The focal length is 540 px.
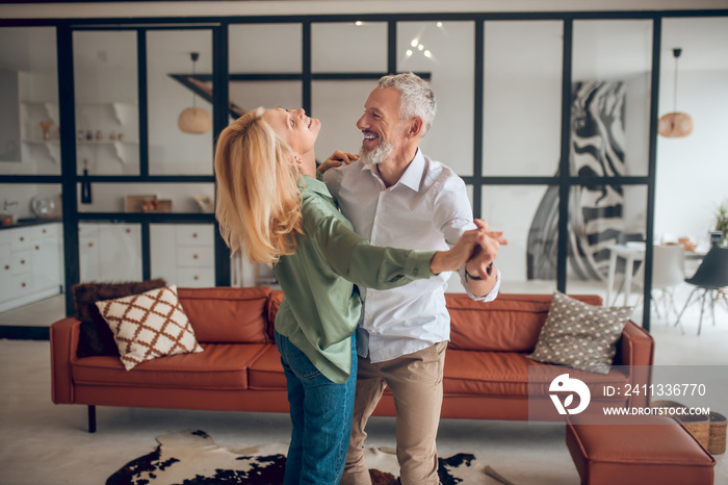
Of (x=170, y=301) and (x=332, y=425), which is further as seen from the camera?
(x=170, y=301)

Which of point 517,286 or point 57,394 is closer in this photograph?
point 57,394

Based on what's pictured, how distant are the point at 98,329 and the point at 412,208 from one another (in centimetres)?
217

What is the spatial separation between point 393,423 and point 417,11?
3060 mm

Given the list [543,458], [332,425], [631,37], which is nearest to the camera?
[332,425]

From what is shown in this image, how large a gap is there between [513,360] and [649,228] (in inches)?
80.7

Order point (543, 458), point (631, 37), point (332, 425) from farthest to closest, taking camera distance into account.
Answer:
point (631, 37) > point (543, 458) > point (332, 425)

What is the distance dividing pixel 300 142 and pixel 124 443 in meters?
2.12

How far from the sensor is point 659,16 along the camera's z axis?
13.4ft

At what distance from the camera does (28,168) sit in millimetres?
4707

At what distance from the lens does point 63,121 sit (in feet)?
15.0

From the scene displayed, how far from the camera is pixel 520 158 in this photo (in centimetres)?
425

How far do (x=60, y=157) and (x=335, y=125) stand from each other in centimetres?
240

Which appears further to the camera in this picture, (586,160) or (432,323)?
(586,160)

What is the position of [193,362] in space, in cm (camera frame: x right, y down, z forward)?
(-89, 63, 285)

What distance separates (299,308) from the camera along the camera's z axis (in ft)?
4.55

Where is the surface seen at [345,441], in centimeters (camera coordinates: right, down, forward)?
(-5, 53, 145)

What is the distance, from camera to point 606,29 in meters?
4.12

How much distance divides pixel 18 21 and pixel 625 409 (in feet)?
17.7

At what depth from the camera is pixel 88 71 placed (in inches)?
179

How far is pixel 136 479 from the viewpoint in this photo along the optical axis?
245 centimetres

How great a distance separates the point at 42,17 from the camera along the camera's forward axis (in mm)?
4602

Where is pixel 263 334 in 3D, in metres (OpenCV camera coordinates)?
(-0.60, 0.55, 3.24)
